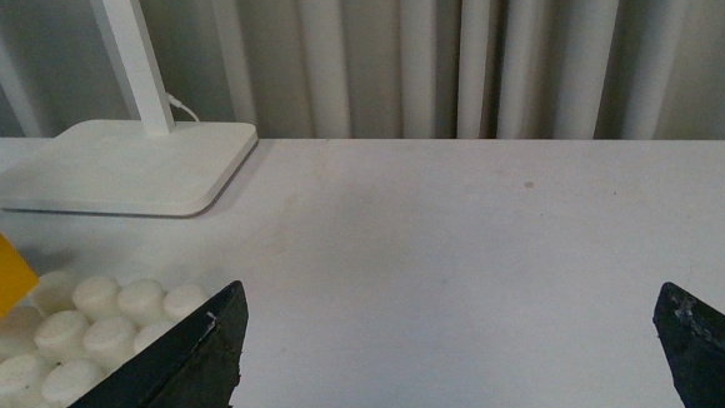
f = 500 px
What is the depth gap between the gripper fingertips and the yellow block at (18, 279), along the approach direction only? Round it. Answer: 0.12 metres
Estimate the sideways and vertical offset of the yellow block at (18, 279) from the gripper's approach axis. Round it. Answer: 0.21 metres left and 0.10 metres down
